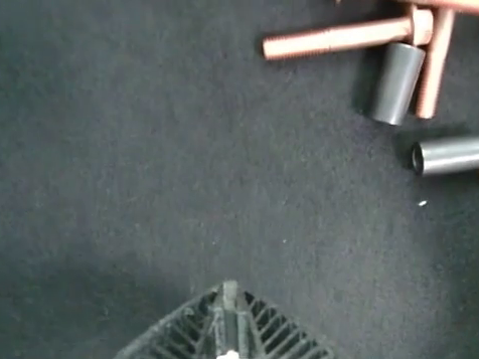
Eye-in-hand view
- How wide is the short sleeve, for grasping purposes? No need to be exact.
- 16 millimetres
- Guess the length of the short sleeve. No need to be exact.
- 35 millimetres
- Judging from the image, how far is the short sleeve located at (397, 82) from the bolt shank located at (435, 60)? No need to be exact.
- 20 millimetres
